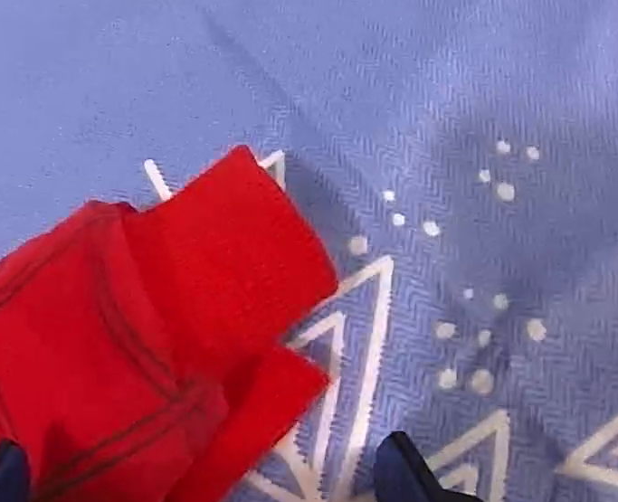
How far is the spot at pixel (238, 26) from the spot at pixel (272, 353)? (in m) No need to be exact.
approx 0.15 meters
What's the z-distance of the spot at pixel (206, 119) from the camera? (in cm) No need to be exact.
It's 20 centimeters away.
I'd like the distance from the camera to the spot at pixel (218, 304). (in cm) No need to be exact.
Maybe 13 centimeters.
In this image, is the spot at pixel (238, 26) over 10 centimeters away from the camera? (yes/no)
Yes.
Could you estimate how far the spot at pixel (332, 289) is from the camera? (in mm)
I'd estimate 142 millimeters.
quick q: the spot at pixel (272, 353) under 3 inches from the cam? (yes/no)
No.
